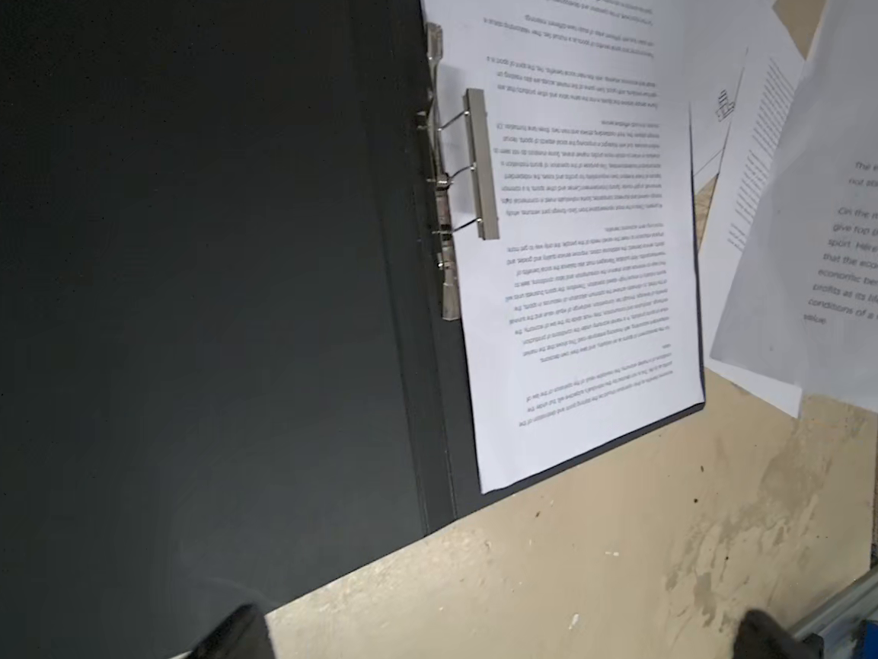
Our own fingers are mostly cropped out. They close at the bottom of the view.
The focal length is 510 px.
How far forward must the end effector still travel before its fingertips draw even with the files at column 582, row 222? Answer in a sentence. -> Along the gripper's pointing direction, the files at column 582, row 222 lie ahead of the fingertips by 257 millimetres.
You're looking through the wrist camera. How would you move to aim straight at the files at column 582, row 222? Answer in a sentence. -> Centering the claw on the files at column 582, row 222 means moving it 46 millimetres right and 11 millimetres up.
Does reaching the metal clip at column 465, row 166 mean moving the hand left or right? Answer in a sentence. -> To line up with the metal clip at column 465, row 166, the gripper must shift left.
I need the approach-axis distance from the fingertips to the metal clip at column 465, row 166. Answer in a sentence. -> Counting only the direction the gripper points, the metal clip at column 465, row 166 is ahead of the jaw tips by 217 millimetres.
